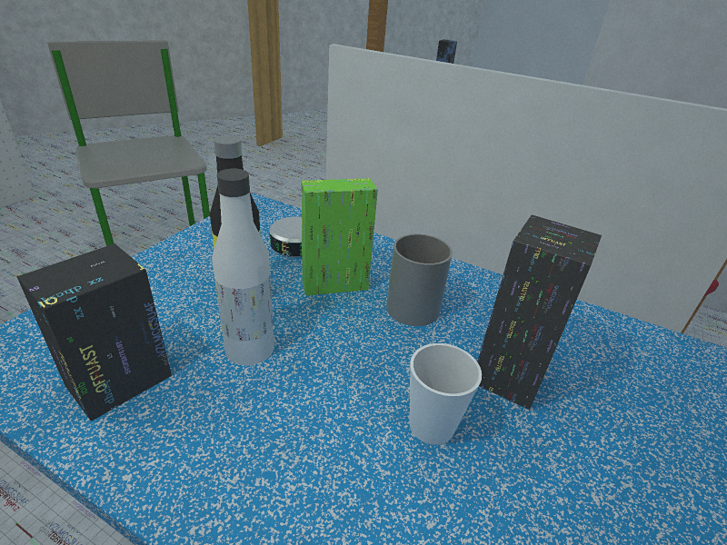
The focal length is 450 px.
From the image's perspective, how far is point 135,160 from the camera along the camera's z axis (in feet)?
5.915

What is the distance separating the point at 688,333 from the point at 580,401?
5.670 feet

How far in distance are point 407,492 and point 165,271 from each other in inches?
18.93

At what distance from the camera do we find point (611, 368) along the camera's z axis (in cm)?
58.7

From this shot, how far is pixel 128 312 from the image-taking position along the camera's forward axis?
1.465 feet

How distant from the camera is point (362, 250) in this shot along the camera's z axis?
645 mm

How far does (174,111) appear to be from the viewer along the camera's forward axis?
1.993 meters

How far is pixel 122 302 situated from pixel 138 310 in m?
0.020

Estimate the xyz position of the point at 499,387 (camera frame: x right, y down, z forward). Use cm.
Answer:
(15.8, 13.4, 52.9)

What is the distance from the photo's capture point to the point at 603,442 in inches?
19.35

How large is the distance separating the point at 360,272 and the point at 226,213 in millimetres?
260

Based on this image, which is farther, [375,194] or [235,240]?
[375,194]

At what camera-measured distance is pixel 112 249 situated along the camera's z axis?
465 mm

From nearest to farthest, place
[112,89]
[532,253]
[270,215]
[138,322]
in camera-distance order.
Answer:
1. [532,253]
2. [138,322]
3. [270,215]
4. [112,89]

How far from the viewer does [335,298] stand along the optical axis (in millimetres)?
667

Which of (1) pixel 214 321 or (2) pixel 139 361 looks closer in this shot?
(2) pixel 139 361

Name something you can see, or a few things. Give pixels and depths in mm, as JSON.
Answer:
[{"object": "box", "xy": [99, 327], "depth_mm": 430}, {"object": "bottle", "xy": [242, 274], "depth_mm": 473}]

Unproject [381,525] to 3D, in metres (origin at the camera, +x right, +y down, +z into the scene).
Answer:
(0.016, 0.224, 0.403)
